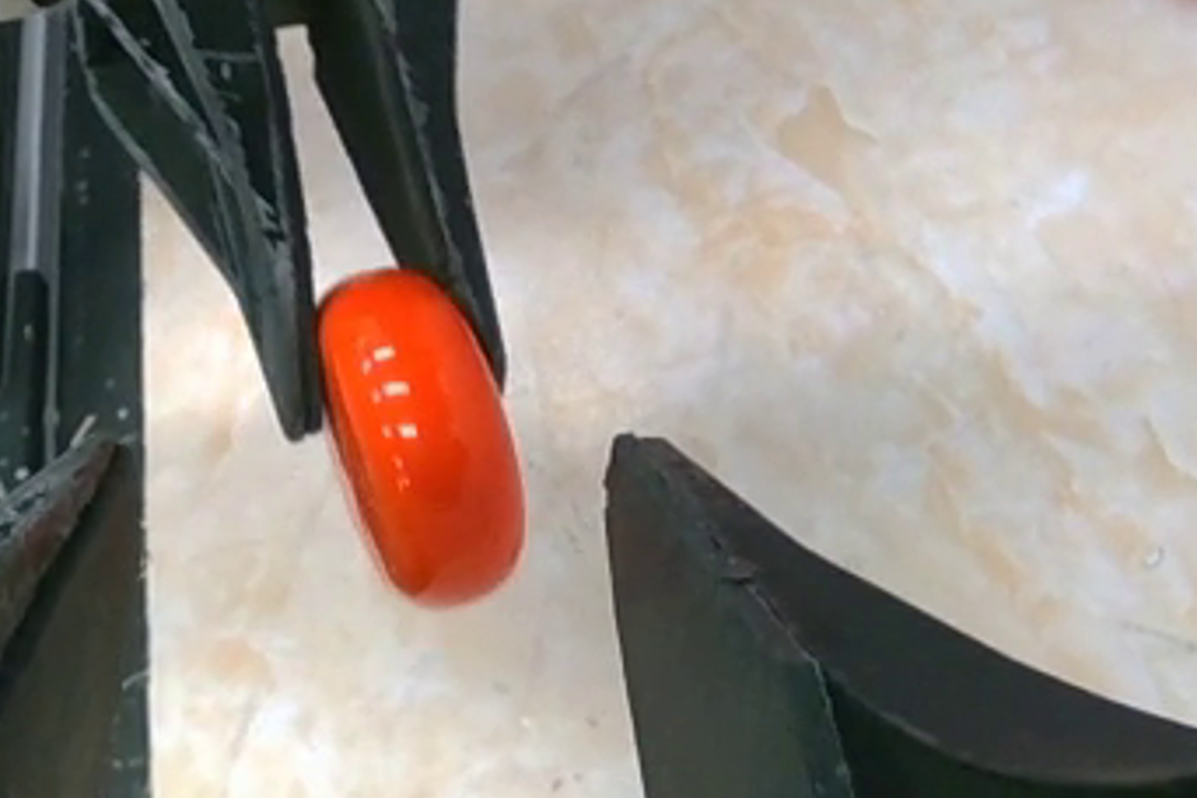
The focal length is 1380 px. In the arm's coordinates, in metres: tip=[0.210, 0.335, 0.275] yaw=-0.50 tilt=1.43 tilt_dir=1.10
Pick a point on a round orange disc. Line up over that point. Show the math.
Round orange disc: at (421, 428)
Going straight down, the gripper lands at: (440, 587)
Error right in the image ~ 0.001 m
Error up in the image ~ 0.015 m
Image right, in the arm's axes = (cos(yaw), sin(yaw)) = (cos(-0.50), sin(-0.50)) = (0.878, -0.479)
Image up, in the arm's axes = (-sin(yaw), cos(yaw)) = (0.479, 0.878)
Move = error right * image right + error up * image up = 0.001 * (0.878, -0.479) + 0.015 * (0.479, 0.878) = (0.008, 0.013) m
Target = tip + move = (0.210, 0.335) + (0.008, 0.013) = (0.218, 0.348) m
Length of the move = sqrt(0.008**2 + 0.013**2) = 0.015 m
Lined up already (within 0.02 m)? 0.015 < 0.02, so yes
